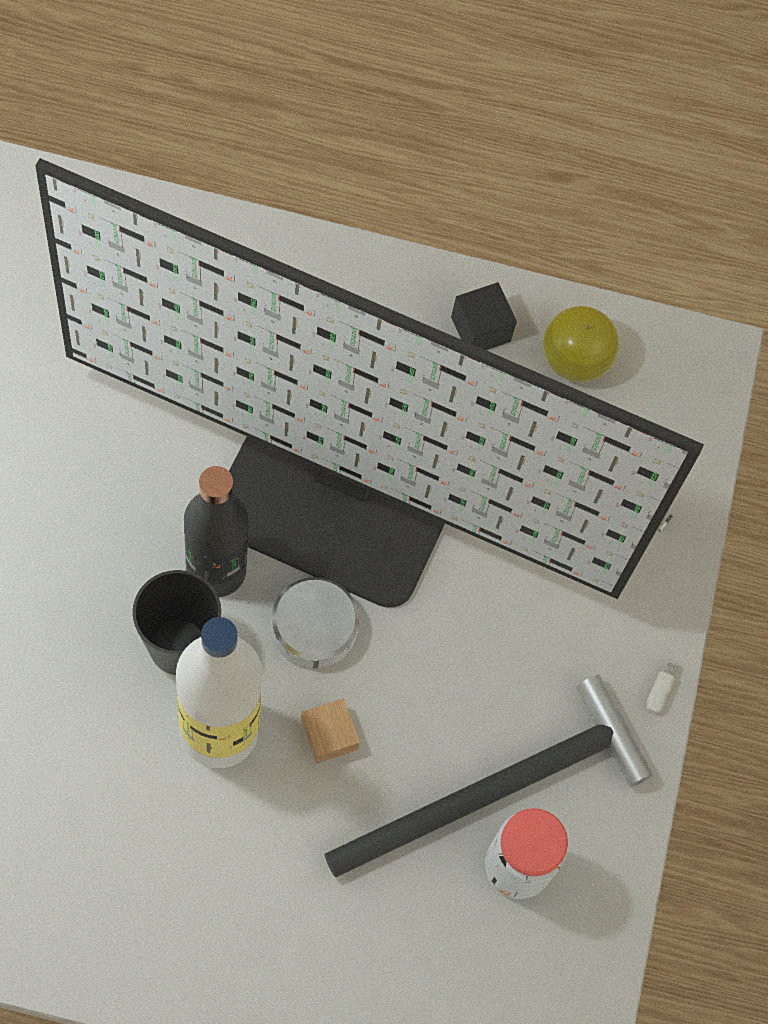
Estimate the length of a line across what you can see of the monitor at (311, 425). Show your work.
Actual size ~ 59.0 cm
Opposite edges: (60, 317), (636, 565)
Apparent size = sqrt((636 - 60)**2 + (565 - 317)**2) = 627 px
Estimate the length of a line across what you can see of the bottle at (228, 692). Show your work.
Actual size ~ 7.3 cm
Opposite edges: (177, 692), (261, 692)
Apparent size = 261 - 177 = 84 px
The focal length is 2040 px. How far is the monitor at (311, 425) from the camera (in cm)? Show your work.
Distance = focal length * actual size / apparent size = 2040 * 59.0 / 627 = 192.0 cm
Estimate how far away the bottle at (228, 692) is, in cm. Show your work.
Distance = focal length * actual size / apparent size = 2040 * 7.3 / 84 = 177.3 cm
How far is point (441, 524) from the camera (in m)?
2.04
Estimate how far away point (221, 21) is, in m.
3.11
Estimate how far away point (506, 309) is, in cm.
209.5
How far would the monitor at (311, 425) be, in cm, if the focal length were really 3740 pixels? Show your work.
Distance = focal length * actual size / apparent size = 3740 * 59.0 / 627 = 351.9 cm
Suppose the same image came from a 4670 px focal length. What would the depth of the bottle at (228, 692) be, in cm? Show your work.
Distance = focal length * actual size / apparent size = 4670 * 7.3 / 84 = 405.8 cm
